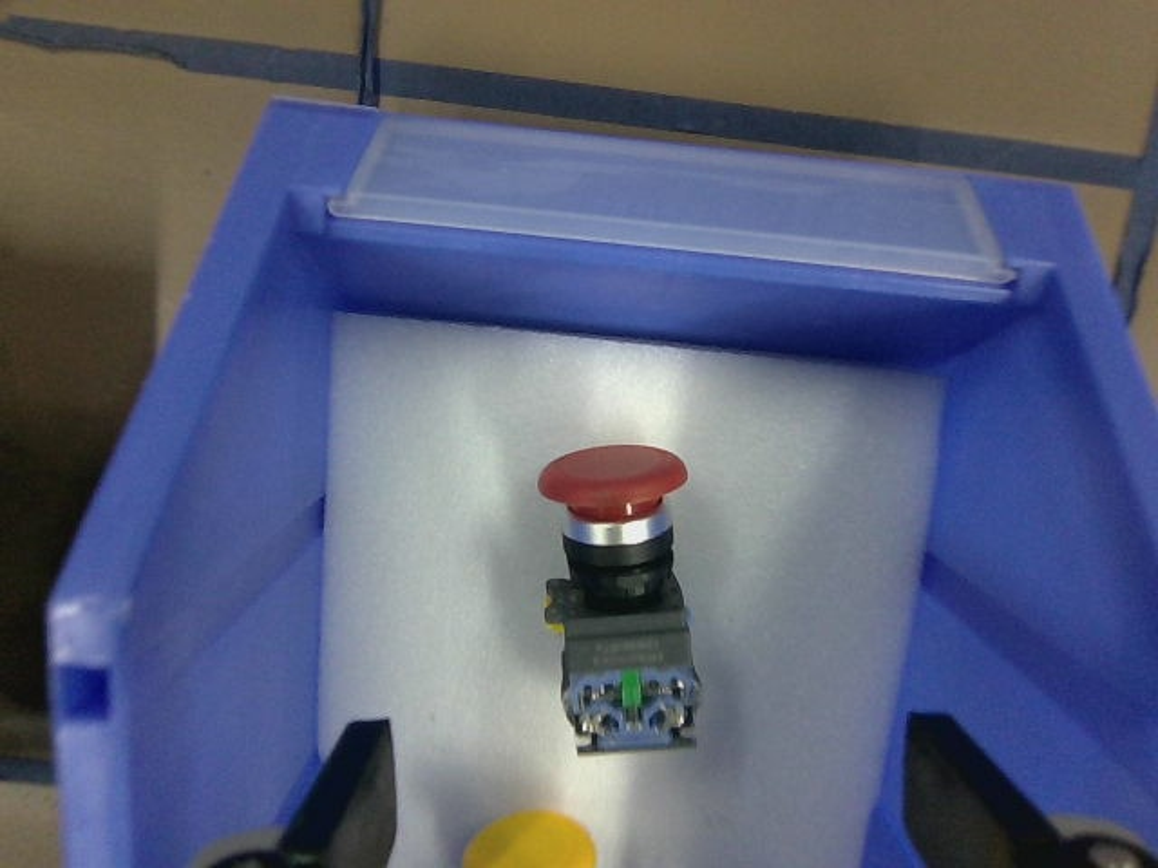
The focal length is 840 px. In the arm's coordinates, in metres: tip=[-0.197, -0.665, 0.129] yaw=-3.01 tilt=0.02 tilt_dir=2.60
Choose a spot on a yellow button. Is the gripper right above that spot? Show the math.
Yellow button: at (532, 839)
Spot straight below the gripper: (628, 645)
Gap right in the image ≈ -0.027 m
Gap up in the image ≈ -0.070 m
Image right, in the arm's axes = (cos(yaw), sin(yaw)) = (cos(-3.01), sin(-3.01)) = (-0.991, -0.131)
Image up, in the arm's axes = (-sin(yaw), cos(yaw)) = (0.131, -0.991)
Move = gap right * image right + gap up * image up = -0.027 * (-0.991, -0.131) + (-0.070) * (0.131, -0.991) = (0.018, 0.073) m
New position = tip + move = (-0.197, -0.665) + (0.018, 0.073) = (-0.179, -0.592) m
Distance to move = sqrt(0.018^2 + 0.073^2) = 0.075 m
Lined up (within 0.02 m)? 0.075 >= 0.02, so no
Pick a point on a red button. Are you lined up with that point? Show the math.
Red button: at (608, 483)
Spot straight below the gripper: (628, 645)
Gap right in the image ≈ -0.005 m
Gap up in the image ≈ 0.041 m
Image right, in the arm's axes = (cos(yaw), sin(yaw)) = (cos(-3.01), sin(-3.01)) = (-0.991, -0.131)
Image up, in the arm's axes = (-sin(yaw), cos(yaw)) = (0.131, -0.991)
Move = gap right * image right + gap up * image up = -0.005 * (-0.991, -0.131) + 0.041 * (0.131, -0.991) = (0.010, -0.040) m
New position = tip + move = (-0.197, -0.665) + (0.010, -0.040) = (-0.187, -0.705) m
Distance to move = sqrt(0.010^2 + (-0.040)^2) = 0.041 m
Lined up (within 0.02 m)? 0.041 >= 0.02, so no
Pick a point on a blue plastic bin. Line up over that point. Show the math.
Blue plastic bin: at (183, 615)
Spot straight below the gripper: (628, 645)
Gap right in the image ≈ -0.085 m
Gap up in the image ≈ 0.027 m
Image right, in the arm's axes = (cos(yaw), sin(yaw)) = (cos(-3.01), sin(-3.01)) = (-0.991, -0.131)
Image up, in the arm's axes = (-sin(yaw), cos(yaw)) = (0.131, -0.991)
Move = gap right * image right + gap up * image up = -0.085 * (-0.991, -0.131) + 0.027 * (0.131, -0.991) = (0.088, -0.016) m
New position = tip + move = (-0.197, -0.665) + (0.088, -0.016) = (-0.109, -0.681) m
Distance to move = sqrt(0.088^2 + (-0.016)^2) = 0.089 m
Already lined up (within 0.02 m)? 0.089 >= 0.02, so no
